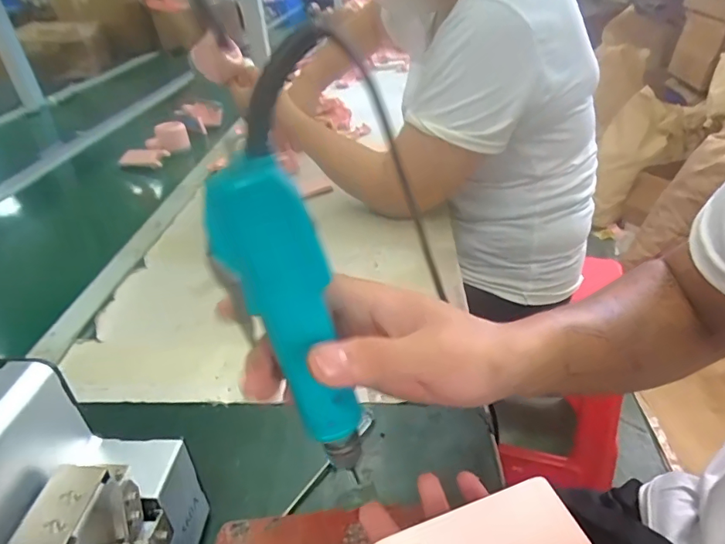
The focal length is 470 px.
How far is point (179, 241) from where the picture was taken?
67.3 centimetres

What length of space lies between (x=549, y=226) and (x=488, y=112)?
22.3 centimetres

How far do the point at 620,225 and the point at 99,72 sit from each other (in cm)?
221.3

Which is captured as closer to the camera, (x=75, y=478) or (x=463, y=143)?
(x=75, y=478)

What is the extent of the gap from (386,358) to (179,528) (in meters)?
0.18

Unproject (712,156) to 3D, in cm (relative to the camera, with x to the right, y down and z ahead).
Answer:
(99.7, -32.9, 133.5)

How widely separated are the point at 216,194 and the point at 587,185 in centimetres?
64.2

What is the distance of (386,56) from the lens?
1516mm

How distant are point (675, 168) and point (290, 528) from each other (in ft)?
7.57

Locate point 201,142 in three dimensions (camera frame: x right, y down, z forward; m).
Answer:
(-0.361, -0.291, 1.076)

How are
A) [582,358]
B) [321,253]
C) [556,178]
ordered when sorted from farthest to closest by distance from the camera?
1. [556,178]
2. [582,358]
3. [321,253]

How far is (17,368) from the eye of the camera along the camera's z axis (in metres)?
0.26

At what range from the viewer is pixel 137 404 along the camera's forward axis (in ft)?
1.38

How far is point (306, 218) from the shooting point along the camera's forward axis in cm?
21.6

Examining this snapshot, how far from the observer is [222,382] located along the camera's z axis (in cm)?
43.7

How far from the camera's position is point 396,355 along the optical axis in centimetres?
23.0

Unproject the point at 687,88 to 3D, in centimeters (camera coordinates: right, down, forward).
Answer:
(147.9, -83.5, 213.6)

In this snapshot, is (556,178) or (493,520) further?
(556,178)

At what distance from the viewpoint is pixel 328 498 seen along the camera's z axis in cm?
35.3

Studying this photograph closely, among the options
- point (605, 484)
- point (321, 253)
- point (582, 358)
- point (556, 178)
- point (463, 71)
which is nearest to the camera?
point (321, 253)

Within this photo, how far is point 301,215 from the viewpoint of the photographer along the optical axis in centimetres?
21.4

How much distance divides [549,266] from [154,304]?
1.795 feet

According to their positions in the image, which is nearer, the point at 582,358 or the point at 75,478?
the point at 75,478
